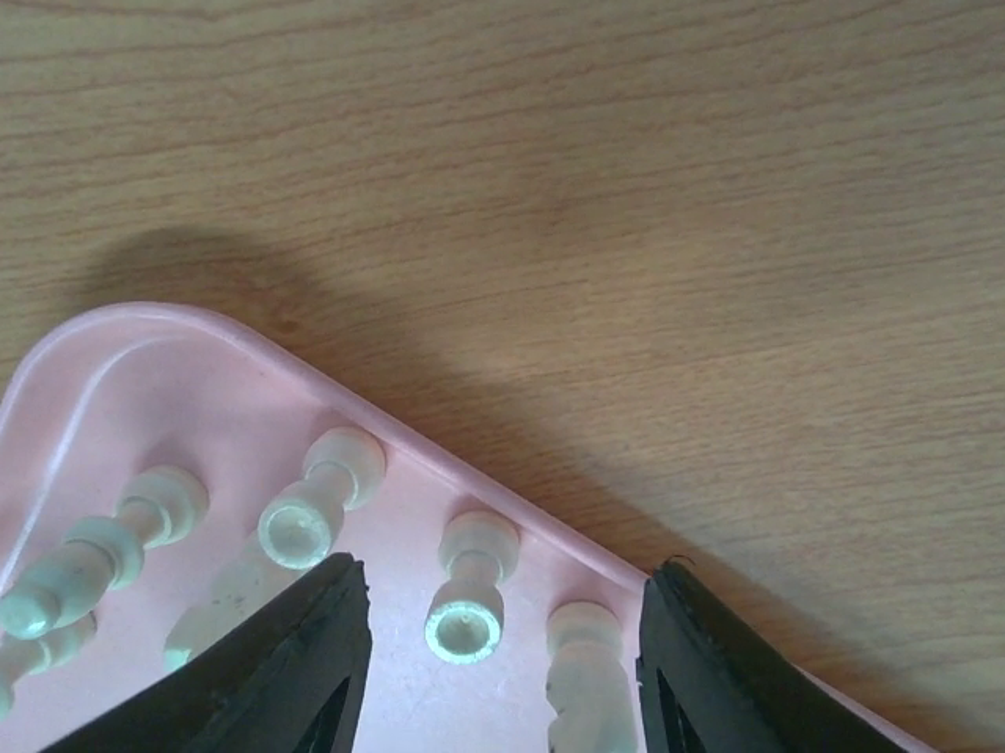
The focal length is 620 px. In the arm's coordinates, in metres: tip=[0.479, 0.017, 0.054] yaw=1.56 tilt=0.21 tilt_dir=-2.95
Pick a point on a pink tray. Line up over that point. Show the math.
Pink tray: at (134, 388)
Going straight down, the gripper lands at: (517, 514)
Gap right in the image ≈ -0.082 m
Gap up in the image ≈ 0.021 m
Image right, in the arm's axes = (cos(yaw), sin(yaw)) = (cos(1.56), sin(1.56)) = (0.011, 1.000)
Image up, in the arm's axes = (-sin(yaw), cos(yaw)) = (-1.000, 0.011)
Move = gap right × image right + gap up × image up = -0.082 × (0.011, 1.000) + 0.021 × (-1.000, 0.011) = (-0.022, -0.082) m
Goal = tip + move = (0.479, 0.017) + (-0.022, -0.082) = (0.457, -0.065) m
Distance to move = √((-0.022)² + (-0.082)²) = 0.085 m
Lined up before moving (within 0.02 m)? 0.085 ≥ 0.02, so no
